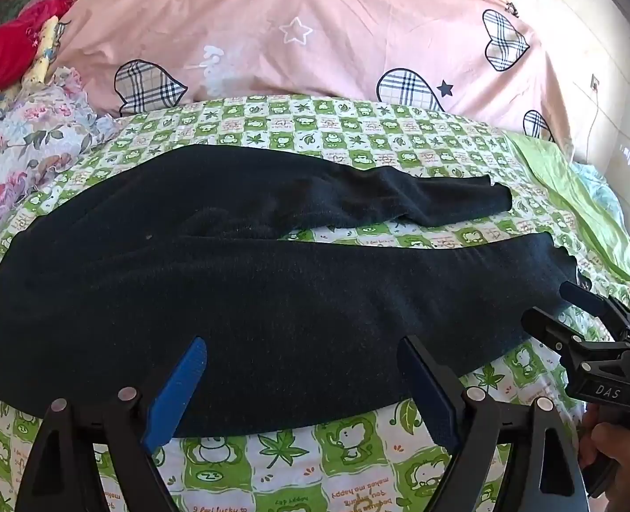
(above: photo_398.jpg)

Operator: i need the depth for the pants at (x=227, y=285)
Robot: about 0.191 m
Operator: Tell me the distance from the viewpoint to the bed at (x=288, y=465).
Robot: about 0.118 m
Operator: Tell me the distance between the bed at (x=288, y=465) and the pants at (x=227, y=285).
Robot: about 0.131 m
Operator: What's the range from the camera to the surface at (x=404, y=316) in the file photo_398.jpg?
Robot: about 0.196 m
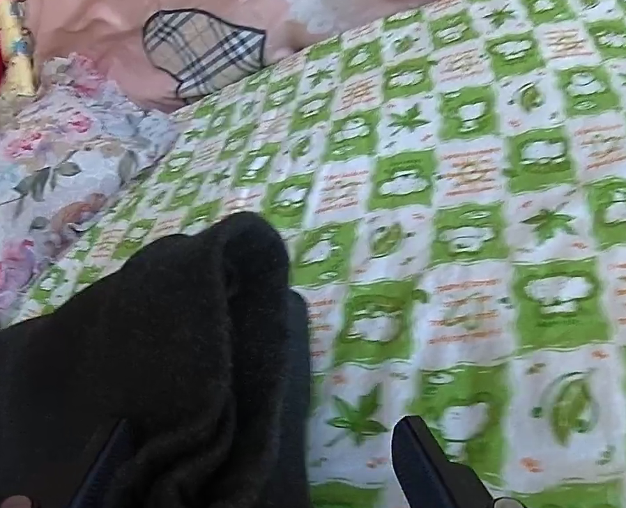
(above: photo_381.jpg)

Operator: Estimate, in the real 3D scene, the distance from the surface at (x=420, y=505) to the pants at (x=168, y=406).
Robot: about 0.067 m
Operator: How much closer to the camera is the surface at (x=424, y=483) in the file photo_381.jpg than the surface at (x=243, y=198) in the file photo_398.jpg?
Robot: 0.194 m
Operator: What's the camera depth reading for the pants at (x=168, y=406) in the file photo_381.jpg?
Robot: about 0.100 m
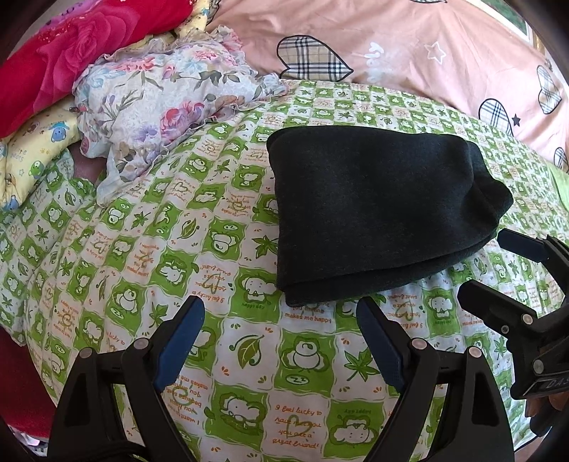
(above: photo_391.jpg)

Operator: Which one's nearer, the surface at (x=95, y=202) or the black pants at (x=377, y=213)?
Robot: the black pants at (x=377, y=213)
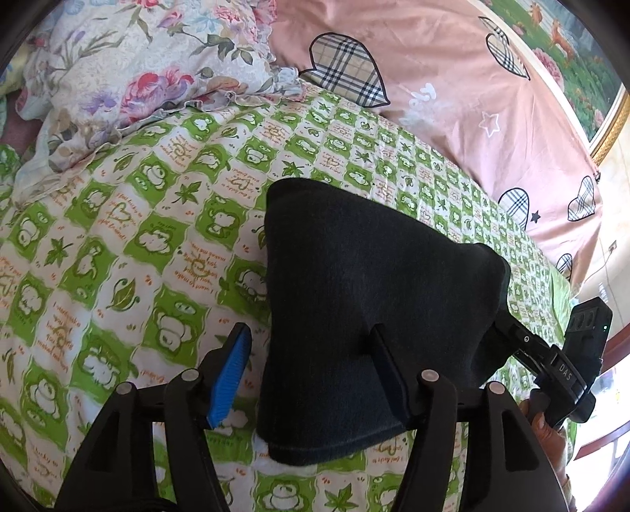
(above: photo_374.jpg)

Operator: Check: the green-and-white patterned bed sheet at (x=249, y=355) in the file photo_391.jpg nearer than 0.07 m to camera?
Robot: no
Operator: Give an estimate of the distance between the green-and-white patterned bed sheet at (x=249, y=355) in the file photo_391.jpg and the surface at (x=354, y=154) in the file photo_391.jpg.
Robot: about 0.175 m
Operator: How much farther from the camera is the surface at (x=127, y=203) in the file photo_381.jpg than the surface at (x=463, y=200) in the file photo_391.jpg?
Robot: 0.270 m
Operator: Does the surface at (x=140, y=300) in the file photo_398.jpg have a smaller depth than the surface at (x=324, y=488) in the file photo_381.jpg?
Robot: no
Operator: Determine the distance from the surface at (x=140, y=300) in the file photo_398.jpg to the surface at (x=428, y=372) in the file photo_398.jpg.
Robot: about 0.190 m
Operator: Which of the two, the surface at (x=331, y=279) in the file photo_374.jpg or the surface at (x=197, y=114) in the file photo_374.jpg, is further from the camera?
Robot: the surface at (x=197, y=114) in the file photo_374.jpg
